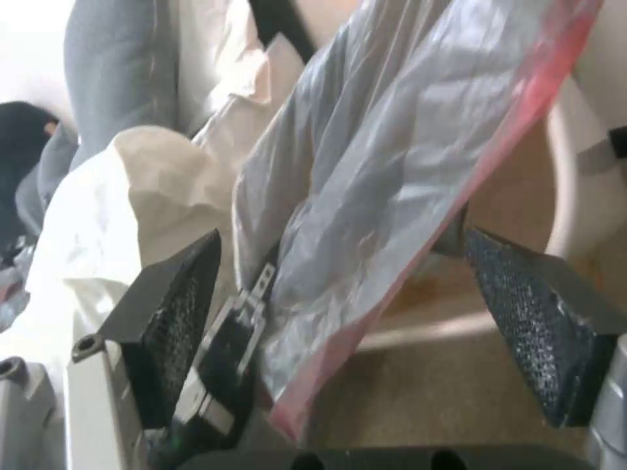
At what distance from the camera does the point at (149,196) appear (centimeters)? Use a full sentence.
The point at (149,196) has a depth from the camera of 30.0 centimetres.
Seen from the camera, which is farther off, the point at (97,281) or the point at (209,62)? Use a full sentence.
Between the point at (97,281) and the point at (209,62), the one lying at greater depth is the point at (209,62).
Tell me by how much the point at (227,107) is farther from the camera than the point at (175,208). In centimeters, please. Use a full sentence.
The depth of the point at (227,107) minus the depth of the point at (175,208) comes out to 11.1 centimetres.
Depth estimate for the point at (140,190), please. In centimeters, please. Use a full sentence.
The point at (140,190) sits 28.8 centimetres from the camera.
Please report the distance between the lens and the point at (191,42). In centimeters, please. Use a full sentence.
Measured from the camera, the point at (191,42) is 46.3 centimetres away.
